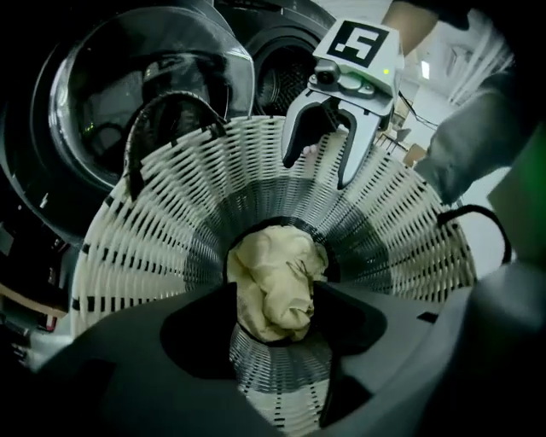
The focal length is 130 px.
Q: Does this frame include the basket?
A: Yes.
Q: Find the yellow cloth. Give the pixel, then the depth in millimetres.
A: 275,287, 277 mm
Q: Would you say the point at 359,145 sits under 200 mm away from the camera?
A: Yes.
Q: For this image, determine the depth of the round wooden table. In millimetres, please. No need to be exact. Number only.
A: Not found.
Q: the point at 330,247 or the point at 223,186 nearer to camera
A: point at 223,186
